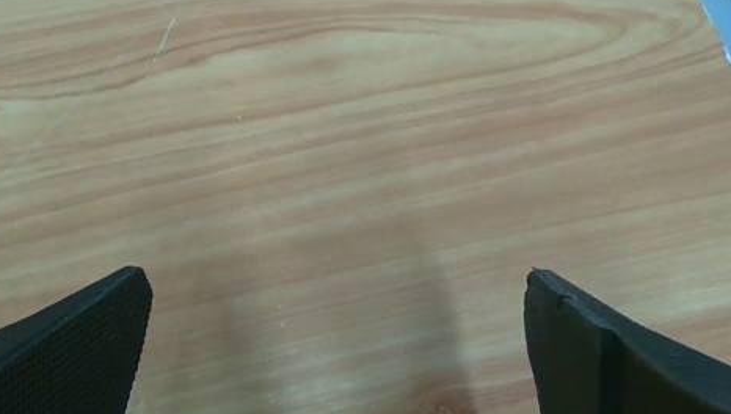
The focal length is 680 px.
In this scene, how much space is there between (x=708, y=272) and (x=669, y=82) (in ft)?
0.229

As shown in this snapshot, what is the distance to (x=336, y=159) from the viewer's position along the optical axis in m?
0.204

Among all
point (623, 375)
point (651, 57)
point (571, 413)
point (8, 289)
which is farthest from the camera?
point (651, 57)

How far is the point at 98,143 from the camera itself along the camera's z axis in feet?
0.628

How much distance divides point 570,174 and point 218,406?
0.128 meters

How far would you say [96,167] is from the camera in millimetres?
189

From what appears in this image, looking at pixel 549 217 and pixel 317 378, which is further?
pixel 549 217

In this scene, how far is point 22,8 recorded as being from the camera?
0.202 m

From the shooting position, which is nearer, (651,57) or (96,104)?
(96,104)

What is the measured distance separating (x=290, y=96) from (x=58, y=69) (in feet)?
0.225

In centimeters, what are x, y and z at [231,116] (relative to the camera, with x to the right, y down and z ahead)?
(-4.0, -2.7, 20.2)

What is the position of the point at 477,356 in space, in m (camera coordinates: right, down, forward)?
(0.031, 0.042, 0.190)

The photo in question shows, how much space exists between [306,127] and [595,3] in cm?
12.1

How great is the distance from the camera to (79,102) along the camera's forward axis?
0.195 metres

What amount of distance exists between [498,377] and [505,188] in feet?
0.190

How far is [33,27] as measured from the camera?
0.658ft

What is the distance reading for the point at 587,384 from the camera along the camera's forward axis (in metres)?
0.108

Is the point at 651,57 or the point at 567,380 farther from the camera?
the point at 651,57

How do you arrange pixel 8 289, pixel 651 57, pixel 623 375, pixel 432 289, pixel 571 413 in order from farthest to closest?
1. pixel 651 57
2. pixel 432 289
3. pixel 8 289
4. pixel 571 413
5. pixel 623 375

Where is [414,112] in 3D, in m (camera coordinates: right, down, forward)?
(0.016, -0.030, 0.215)

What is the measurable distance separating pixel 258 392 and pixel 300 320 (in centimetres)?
2.2

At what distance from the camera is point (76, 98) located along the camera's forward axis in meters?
0.195

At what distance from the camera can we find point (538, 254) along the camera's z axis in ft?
0.671
